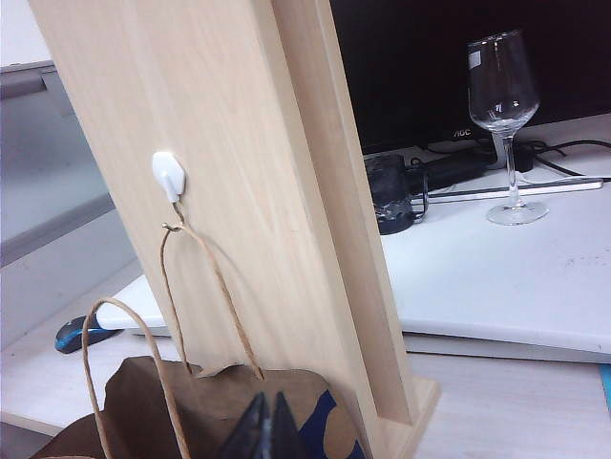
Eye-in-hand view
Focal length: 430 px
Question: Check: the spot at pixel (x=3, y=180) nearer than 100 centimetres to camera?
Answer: Yes

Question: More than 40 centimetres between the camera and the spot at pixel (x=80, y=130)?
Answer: Yes

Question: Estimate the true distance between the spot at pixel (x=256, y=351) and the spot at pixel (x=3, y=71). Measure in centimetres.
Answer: 74.8 centimetres

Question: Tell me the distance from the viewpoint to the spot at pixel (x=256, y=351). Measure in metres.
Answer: 0.329 metres

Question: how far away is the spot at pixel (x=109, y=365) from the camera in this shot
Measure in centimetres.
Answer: 61.5 centimetres

